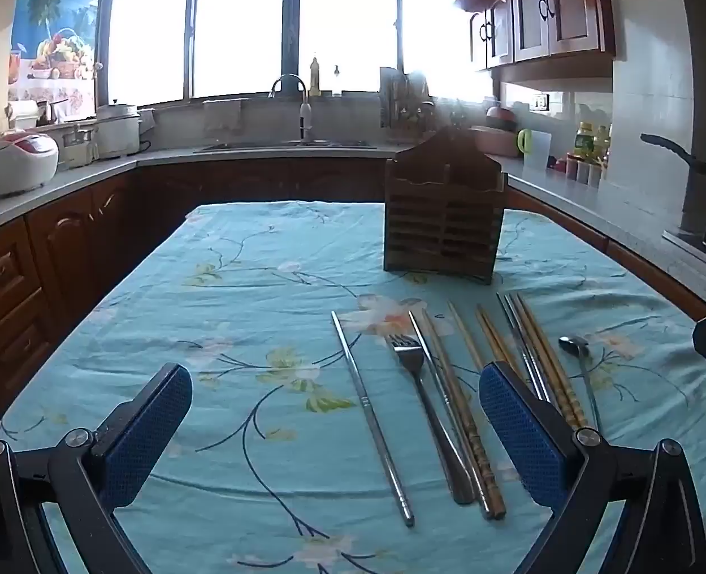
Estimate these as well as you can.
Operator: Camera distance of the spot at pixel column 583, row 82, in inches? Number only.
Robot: 42.4
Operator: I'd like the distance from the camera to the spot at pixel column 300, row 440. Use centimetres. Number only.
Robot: 20.6
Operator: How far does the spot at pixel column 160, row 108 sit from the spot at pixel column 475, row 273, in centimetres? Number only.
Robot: 203.8
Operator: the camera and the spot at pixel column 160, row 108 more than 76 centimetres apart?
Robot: Yes.
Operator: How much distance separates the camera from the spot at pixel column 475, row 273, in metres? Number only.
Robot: 0.420
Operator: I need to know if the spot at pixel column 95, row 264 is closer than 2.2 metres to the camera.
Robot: Yes.
